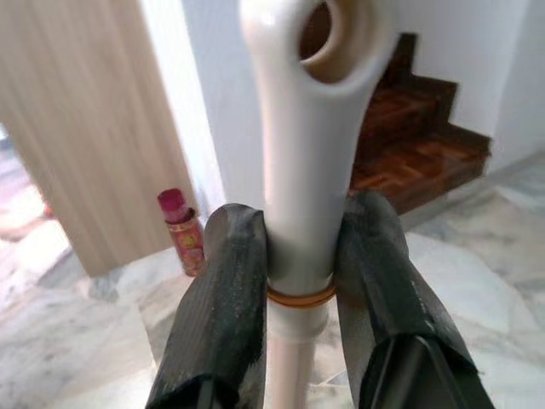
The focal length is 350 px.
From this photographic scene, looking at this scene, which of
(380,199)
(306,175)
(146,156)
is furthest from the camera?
(146,156)

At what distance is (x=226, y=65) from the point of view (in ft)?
2.206

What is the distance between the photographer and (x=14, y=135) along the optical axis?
0.933 metres

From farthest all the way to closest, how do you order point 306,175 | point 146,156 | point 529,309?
point 146,156, point 529,309, point 306,175

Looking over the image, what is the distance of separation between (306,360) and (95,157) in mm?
1100

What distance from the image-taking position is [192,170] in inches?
43.15

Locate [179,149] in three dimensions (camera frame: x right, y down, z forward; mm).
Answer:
(-320, -178, 1163)

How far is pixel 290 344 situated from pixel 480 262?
3.856 ft

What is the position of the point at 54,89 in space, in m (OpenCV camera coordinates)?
(-0.590, -0.301, 0.924)

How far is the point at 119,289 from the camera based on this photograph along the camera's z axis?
1.172 meters

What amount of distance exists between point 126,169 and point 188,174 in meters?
0.204

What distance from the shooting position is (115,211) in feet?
3.822

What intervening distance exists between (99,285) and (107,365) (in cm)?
35.2

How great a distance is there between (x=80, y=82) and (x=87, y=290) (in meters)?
0.687

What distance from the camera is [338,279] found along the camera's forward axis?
0.289 ft

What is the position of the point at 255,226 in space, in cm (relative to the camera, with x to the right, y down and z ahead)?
(-0.5, 0.6, 8.4)

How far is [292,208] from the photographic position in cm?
7.8

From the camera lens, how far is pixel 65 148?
1.000m

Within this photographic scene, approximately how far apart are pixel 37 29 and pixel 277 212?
1.064 meters

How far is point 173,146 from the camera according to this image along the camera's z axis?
115.1 centimetres

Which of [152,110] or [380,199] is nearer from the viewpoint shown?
[380,199]

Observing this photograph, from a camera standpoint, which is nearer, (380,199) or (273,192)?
(273,192)
